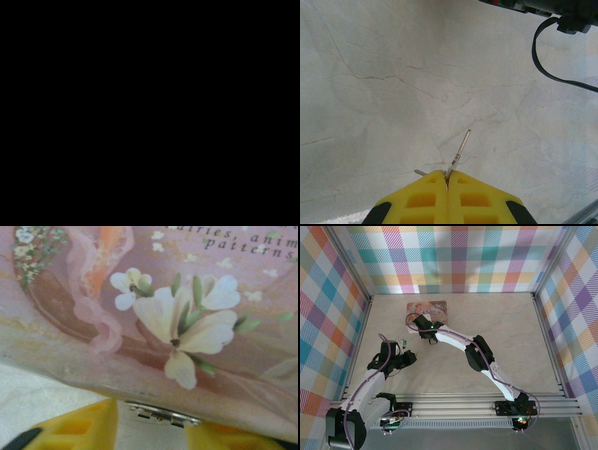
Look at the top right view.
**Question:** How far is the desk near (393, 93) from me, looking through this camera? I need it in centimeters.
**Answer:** approx. 16.9 centimeters

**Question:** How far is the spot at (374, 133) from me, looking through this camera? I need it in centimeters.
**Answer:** approx. 15.8 centimeters

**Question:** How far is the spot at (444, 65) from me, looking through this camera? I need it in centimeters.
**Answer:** approx. 20.5 centimeters

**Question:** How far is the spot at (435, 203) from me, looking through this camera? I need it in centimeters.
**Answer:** approx. 6.4 centimeters

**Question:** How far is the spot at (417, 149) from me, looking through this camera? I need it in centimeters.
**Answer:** approx. 18.3 centimeters

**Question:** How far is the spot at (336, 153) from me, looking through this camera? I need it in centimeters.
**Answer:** approx. 14.0 centimeters

